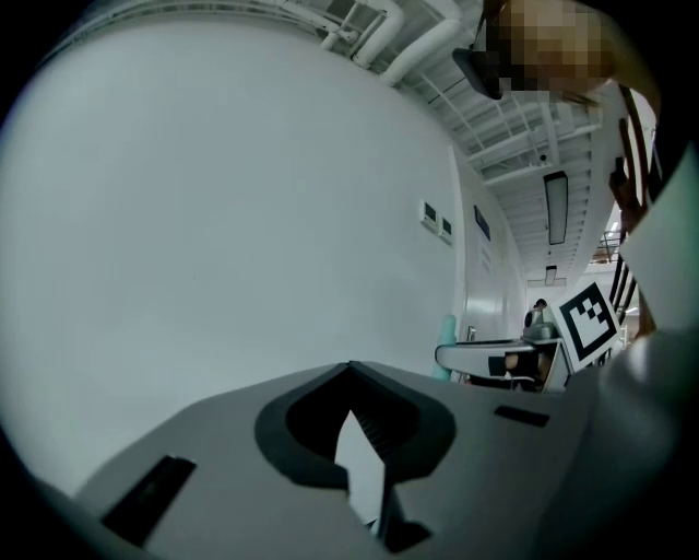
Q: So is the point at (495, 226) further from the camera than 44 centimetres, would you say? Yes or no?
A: yes
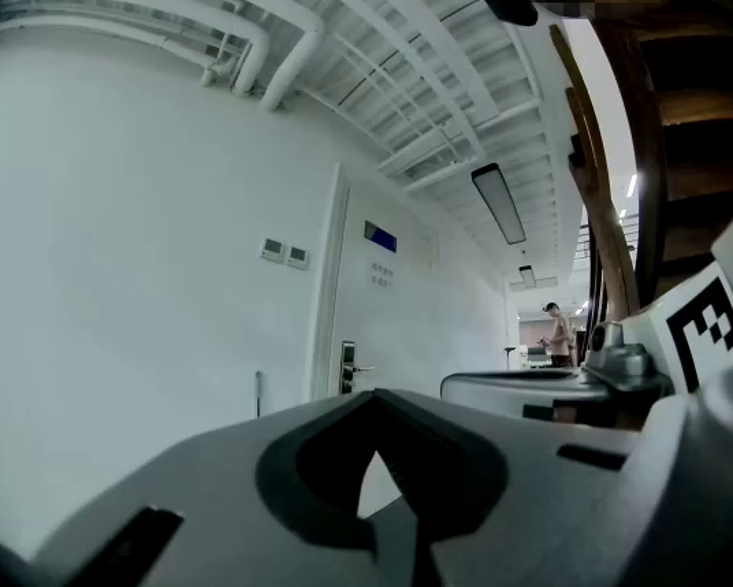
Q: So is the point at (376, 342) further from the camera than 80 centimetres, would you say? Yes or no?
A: yes
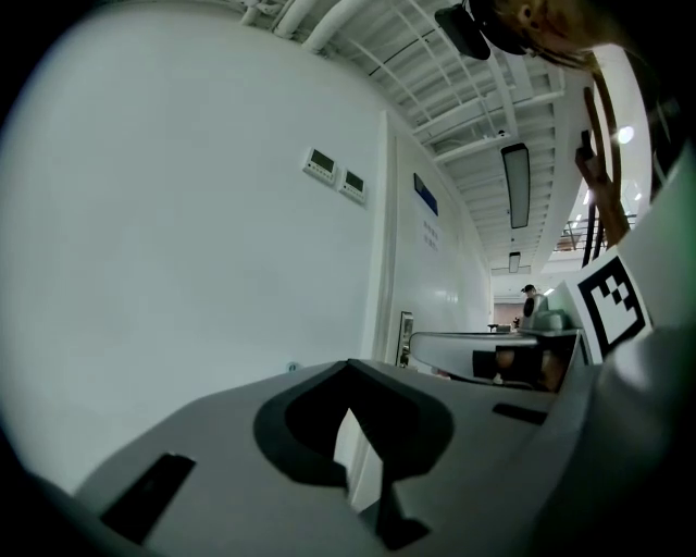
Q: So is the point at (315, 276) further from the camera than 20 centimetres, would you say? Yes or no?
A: yes
